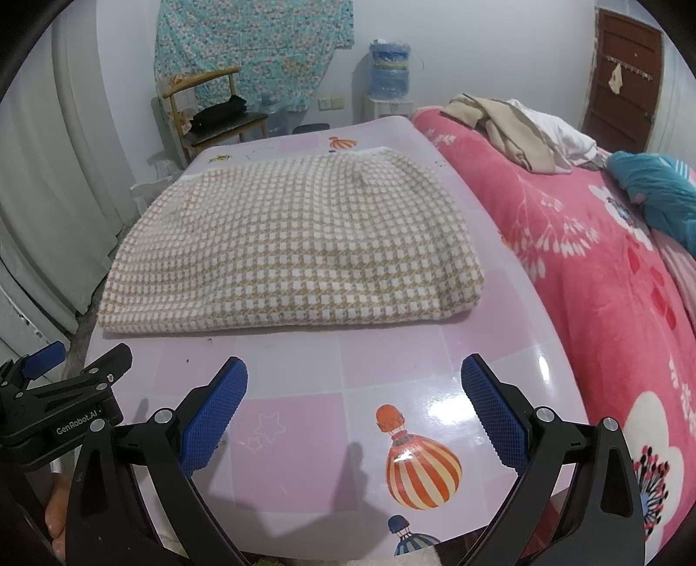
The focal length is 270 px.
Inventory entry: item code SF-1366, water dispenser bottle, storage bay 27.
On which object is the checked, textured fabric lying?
The checked fabric is lying on the glossy table.

What's the depth to the glossy pink table near (305, 391)? I need it in centimetres. Just the number.
20.7

Out of the surface at (375, 421) and the surface at (395, 257), which one is the farther away?
surface at (395, 257)

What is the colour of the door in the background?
Dark brown

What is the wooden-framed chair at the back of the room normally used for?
It is normally used for sitting.

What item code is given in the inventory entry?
The item code given in the inventory entry is SF-1366.

